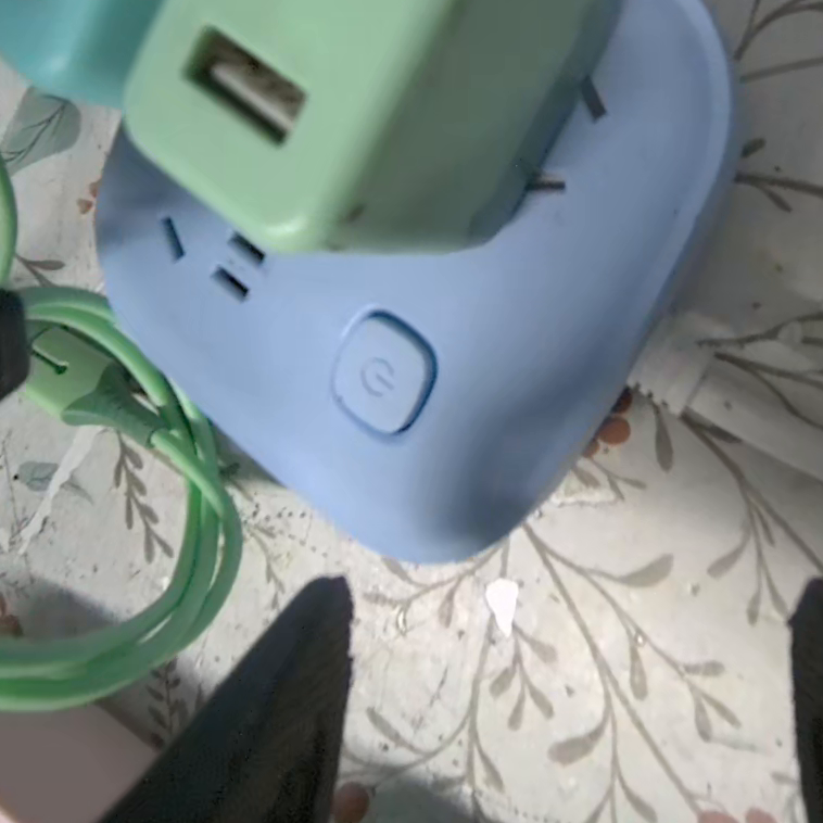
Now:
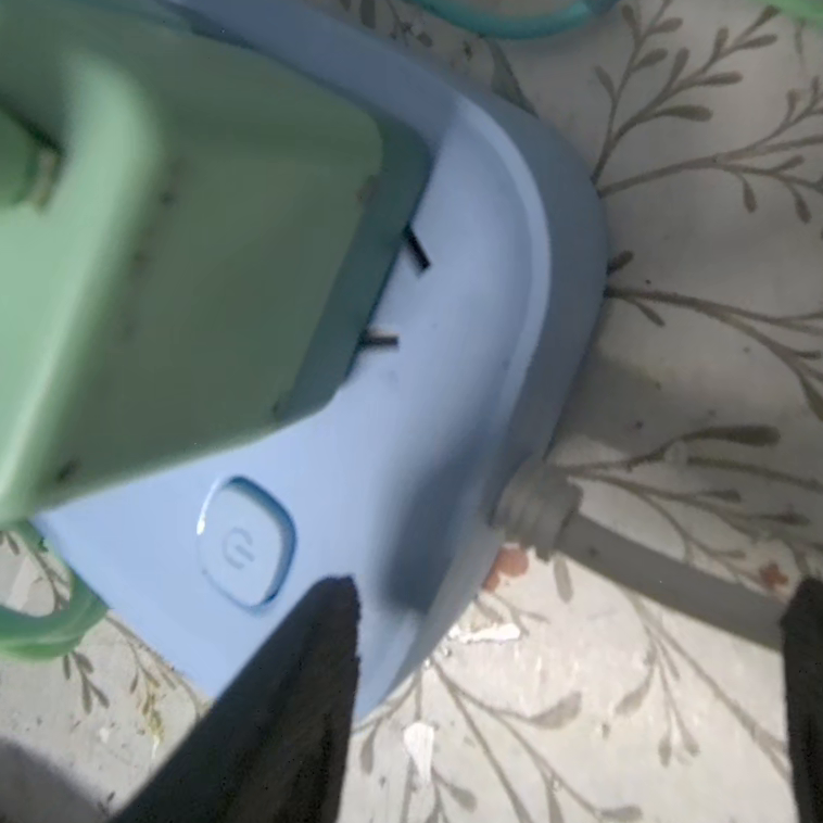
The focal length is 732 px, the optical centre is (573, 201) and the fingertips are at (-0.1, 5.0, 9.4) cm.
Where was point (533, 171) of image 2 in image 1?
[716, 28]
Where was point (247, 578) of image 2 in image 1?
[384, 406]
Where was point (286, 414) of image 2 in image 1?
[474, 231]
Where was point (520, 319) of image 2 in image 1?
[694, 171]
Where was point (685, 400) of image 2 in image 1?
[805, 283]
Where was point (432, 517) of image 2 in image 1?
[575, 362]
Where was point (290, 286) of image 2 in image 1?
[516, 95]
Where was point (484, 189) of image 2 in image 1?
[667, 42]
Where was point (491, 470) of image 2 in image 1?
[642, 318]
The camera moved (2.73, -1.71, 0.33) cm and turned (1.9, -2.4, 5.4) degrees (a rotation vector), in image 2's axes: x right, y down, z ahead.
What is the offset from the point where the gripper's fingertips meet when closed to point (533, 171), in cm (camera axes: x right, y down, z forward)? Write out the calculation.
Match in image 1: (716, 28)
Lens distortion: small
Corrected for the turn = (716, 28) rotated by (-1.9, 2.4, -5.4) degrees = (731, 38)
Parallax in x = 731 - 533 = 198 px
Pixels from centre = 731 - 573 = 158 px
Depth = (focal length * move right - pixels from centre * move ahead) / parallax = (732 * 2.73 - 158 * 0.33) / 198 = (1998.36 - 52.14) / 198 = 1946.22 / 198 = 9.8 cm
Right of the camera = (x - centre x) * depth / focal length = (533 - 573) * 9.8 / 732 = -0.5 cm
Down from the camera = (y - centre y) * depth / focal length = (171 - 201) * 9.8 / 732 = -0.4 cm
From the fingertips = (right, down, depth) - fingertips = (-0.5, -0.4, 9.8) - (-0.1, 5.0, 9.4) = (-0.4, -5.4, 0.4) cm
Would the fingertips close on that exact spot? no
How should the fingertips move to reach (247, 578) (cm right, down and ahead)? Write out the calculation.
Match in image 1: (384, 406)
Lens distortion: small
Corrected for the turn = (384, 406) rotated by (-1.9, 2.4, -5.4) degrees = (436, 446)
Parallax in x = 436 - 247 = 189 px
Pixels from centre = 436 - 573 = -137 px
Depth = (focal length * move right - pixels from centre * move ahead) / parallax = (732 * 2.73 - (-137) * 0.33) / 189 = (1998.36 - (-45.21)) / 189 = 2043.57 / 189 = 10.8 cm
Right of the camera ≈ -4.8 cm
Down from the camera ≈ 5.2 cm
From the fingertips = (right, down, depth) - fingertips = (-4.8, 5.2, 10.8) - (-0.1, 5.0, 9.4) = (-4.7, 0.2, 1.4) cm
Would the fingertips close on that exact spot? maybe
